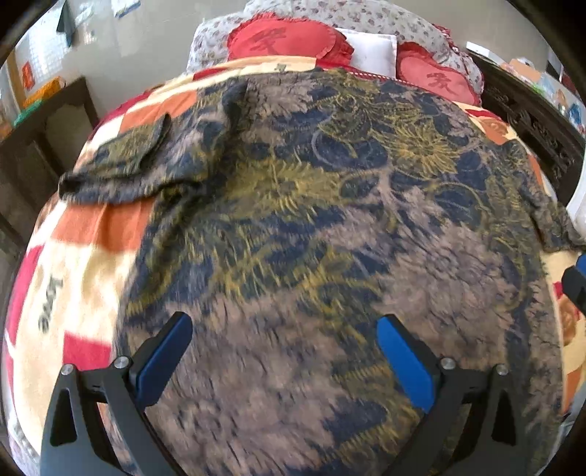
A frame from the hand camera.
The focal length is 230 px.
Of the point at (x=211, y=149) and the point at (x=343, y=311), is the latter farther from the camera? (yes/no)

no

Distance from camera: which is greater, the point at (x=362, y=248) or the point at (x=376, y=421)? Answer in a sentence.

The point at (x=362, y=248) is the more distant one.

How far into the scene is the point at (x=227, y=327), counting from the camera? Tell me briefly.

Close to 13.1 cm.

